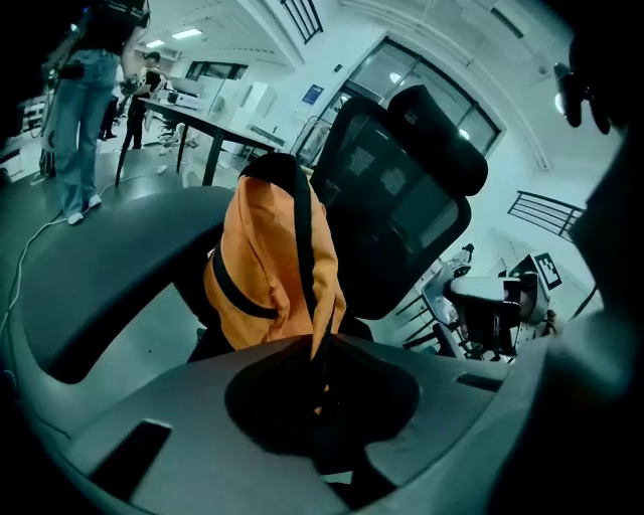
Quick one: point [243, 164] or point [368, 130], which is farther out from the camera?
point [243, 164]
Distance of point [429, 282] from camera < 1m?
No
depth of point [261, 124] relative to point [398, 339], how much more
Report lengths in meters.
1.25
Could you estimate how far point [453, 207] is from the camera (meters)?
0.38
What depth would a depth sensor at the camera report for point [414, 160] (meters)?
0.34
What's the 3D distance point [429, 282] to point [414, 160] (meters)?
1.57
